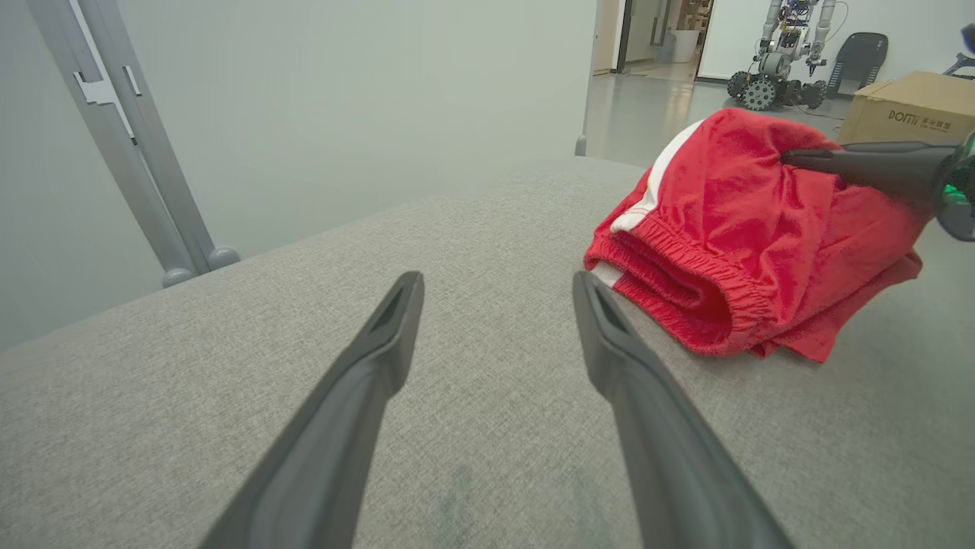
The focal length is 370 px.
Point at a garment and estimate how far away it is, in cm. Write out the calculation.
Pixel: (730, 236)
Endpoints: (656, 161), (852, 315)
Span in the image = sqrt((852 - 656)^2 + (315 - 161)^2) = 249 px
Actual span ≈ 14.6 cm
Distance = focal length * actual span / span in the image = 370 * 14.6 / 249 = 21.7 cm
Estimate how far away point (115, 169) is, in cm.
45.4
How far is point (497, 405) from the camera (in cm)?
18.0
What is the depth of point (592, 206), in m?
0.387
